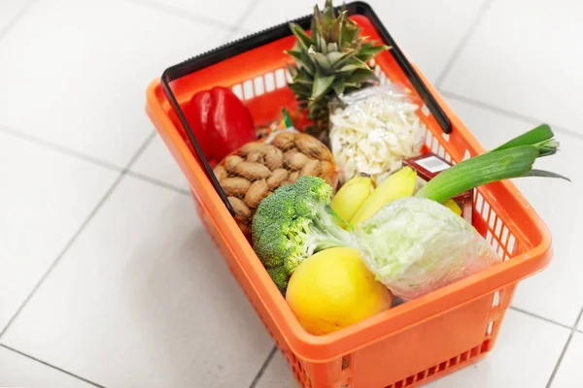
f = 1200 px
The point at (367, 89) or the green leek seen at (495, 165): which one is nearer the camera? green leek seen at (495, 165)
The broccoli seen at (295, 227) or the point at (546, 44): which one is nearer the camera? broccoli seen at (295, 227)
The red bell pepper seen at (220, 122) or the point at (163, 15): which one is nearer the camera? red bell pepper seen at (220, 122)
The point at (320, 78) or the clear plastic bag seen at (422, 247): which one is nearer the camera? clear plastic bag seen at (422, 247)
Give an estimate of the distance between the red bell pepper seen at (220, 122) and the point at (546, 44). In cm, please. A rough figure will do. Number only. 63
